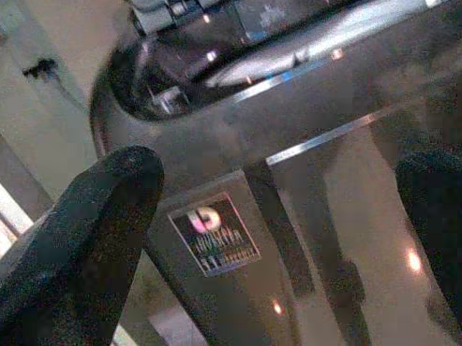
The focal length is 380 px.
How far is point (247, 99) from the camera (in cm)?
25.0
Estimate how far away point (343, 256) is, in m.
0.301
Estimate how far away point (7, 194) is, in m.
0.205
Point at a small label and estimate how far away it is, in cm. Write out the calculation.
Location: (214, 236)
Edges: (188, 250), (242, 221)
Size in the image = sqrt((242 - 188)^2 + (250 - 221)^2) = 61 px
Real size ≈ 4.8 cm
Distance = focal length * real size / size in the image = 380 * 4.8 / 61 = 29.9 cm
